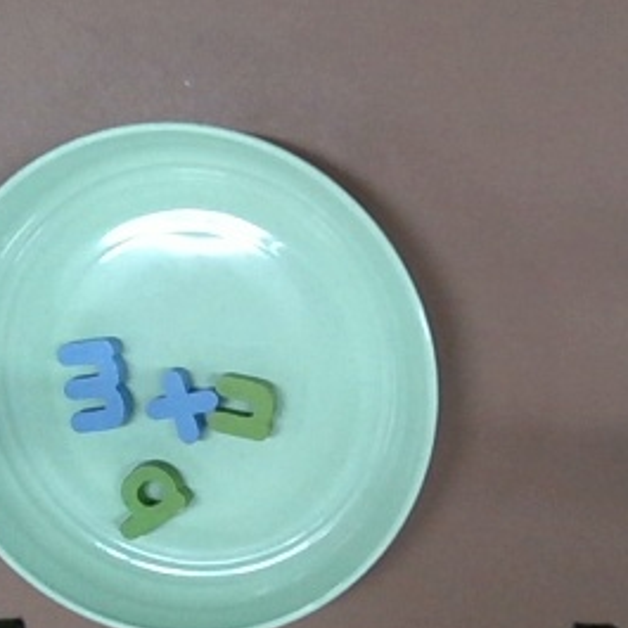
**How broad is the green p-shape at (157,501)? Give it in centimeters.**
2.8 cm

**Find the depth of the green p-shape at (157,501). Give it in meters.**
0.376 m

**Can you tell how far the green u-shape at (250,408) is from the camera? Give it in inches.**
14.5 in

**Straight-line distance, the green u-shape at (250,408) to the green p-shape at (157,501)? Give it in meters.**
0.056 m

